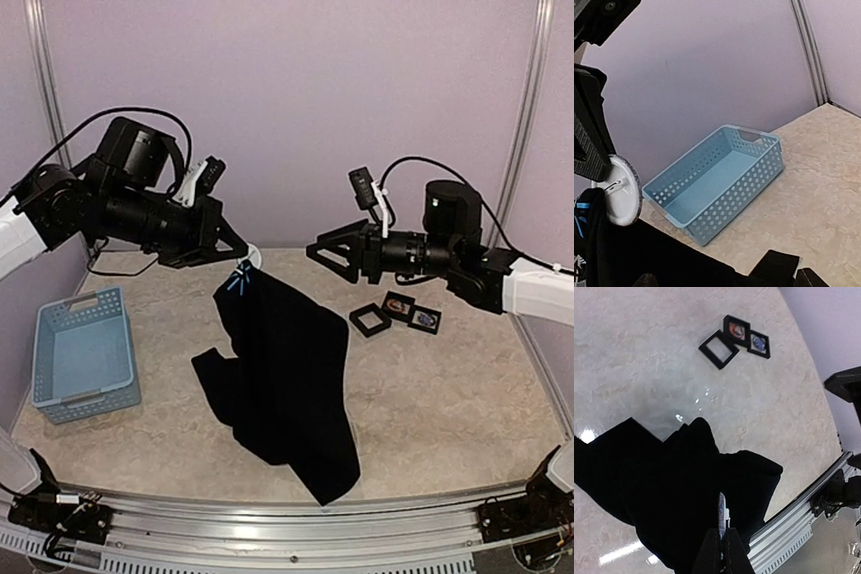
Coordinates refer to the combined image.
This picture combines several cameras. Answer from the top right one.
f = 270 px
To center the white round brooch near <623, 192> on the tool axis, the gripper moves 5.5 centimeters left and 0.2 centimeters up.
The approach depth from the fingertips to the white round brooch near <623, 192> is about 5.8 centimeters.
